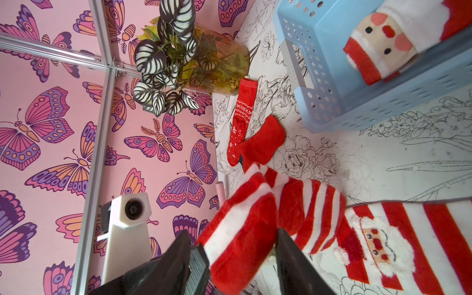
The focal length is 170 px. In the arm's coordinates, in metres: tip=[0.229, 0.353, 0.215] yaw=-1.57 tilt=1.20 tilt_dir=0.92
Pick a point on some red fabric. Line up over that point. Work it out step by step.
Red fabric: at (258, 149)
Going straight down, the gripper lands at: (248, 236)
Error right in the image: about -0.239 m (as if seen from straight overhead; perspective puts the point's pixel right of the landing spot)
Error up in the image: about 0.084 m
Image right, in the arm's axes = (cos(yaw), sin(yaw)) = (cos(-1.57), sin(-1.57)) = (0.001, -1.000)
Image up, in the arm's axes = (-sin(yaw), cos(yaw)) = (1.000, 0.001)
Move = error right * image right + error up * image up = -0.239 * (0.001, -1.000) + 0.084 * (1.000, 0.001) = (0.084, 0.239) m
New position = tip + move = (0.229, 0.353) + (0.084, 0.239) = (0.313, 0.592) m
Length of the move = sqrt(0.084^2 + 0.239^2) = 0.253 m
Lined up before the move (within 0.02 m)? 0.253 >= 0.02, so no
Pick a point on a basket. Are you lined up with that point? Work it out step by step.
Basket: at (315, 25)
Going straight down, the gripper lands at: (248, 236)
Error right in the image: about -0.074 m (as if seen from straight overhead; perspective puts the point's pixel right of the landing spot)
Error up in the image: about 0.265 m
Image right, in the arm's axes = (cos(yaw), sin(yaw)) = (cos(-1.57), sin(-1.57)) = (0.001, -1.000)
Image up, in the arm's axes = (-sin(yaw), cos(yaw)) = (1.000, 0.001)
Move = error right * image right + error up * image up = -0.074 * (0.001, -1.000) + 0.265 * (1.000, 0.001) = (0.265, 0.074) m
New position = tip + move = (0.229, 0.353) + (0.265, 0.074) = (0.494, 0.427) m
Length of the move = sqrt(0.265^2 + 0.074^2) = 0.275 m
Lined up (within 0.02 m)? 0.275 >= 0.02, so no
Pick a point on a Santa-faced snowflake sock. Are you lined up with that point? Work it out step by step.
Santa-faced snowflake sock: at (248, 88)
Going straight down, the gripper lands at: (248, 236)
Error right in the image: about -0.272 m
Error up in the image: about 0.240 m
Image right, in the arm's axes = (cos(yaw), sin(yaw)) = (cos(-1.57), sin(-1.57)) = (0.001, -1.000)
Image up, in the arm's axes = (-sin(yaw), cos(yaw)) = (1.000, 0.001)
Move = error right * image right + error up * image up = -0.272 * (0.001, -1.000) + 0.240 * (1.000, 0.001) = (0.240, 0.272) m
New position = tip + move = (0.229, 0.353) + (0.240, 0.272) = (0.469, 0.625) m
Length of the move = sqrt(0.240^2 + 0.272^2) = 0.363 m
Lined up (within 0.02 m)? 0.363 >= 0.02, so no
